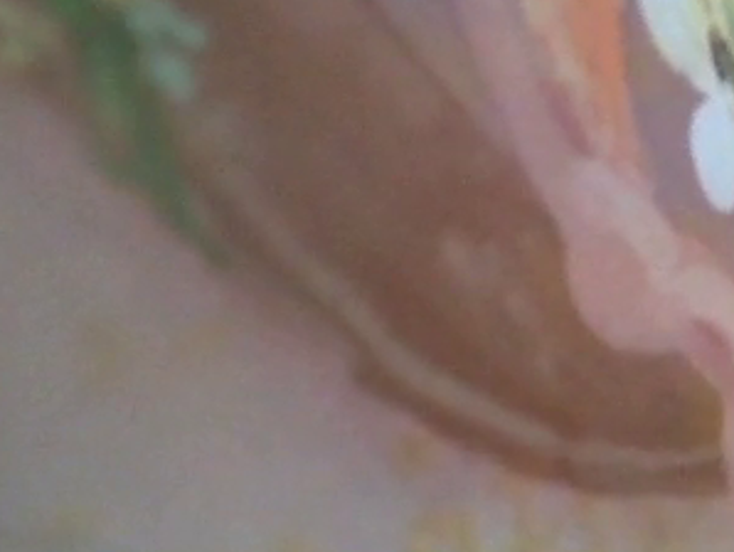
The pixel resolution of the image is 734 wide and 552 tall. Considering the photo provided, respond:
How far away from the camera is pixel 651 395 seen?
66 millimetres

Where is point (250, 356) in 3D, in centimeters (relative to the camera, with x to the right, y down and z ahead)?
(-0.6, 0.4, 5.2)

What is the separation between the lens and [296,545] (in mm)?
50

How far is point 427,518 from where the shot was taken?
54 mm

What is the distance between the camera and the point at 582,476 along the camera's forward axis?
6.1 cm

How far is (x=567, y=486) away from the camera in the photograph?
2.35 inches

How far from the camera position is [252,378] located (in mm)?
51

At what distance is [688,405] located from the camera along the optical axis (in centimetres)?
6.8

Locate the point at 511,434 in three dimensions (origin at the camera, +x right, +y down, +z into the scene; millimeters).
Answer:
(9, 10, 59)

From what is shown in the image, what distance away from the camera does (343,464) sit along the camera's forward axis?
53mm

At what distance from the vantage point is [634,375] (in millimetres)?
66

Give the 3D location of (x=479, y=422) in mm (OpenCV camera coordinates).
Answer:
(7, 9, 58)

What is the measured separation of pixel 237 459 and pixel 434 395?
13 millimetres
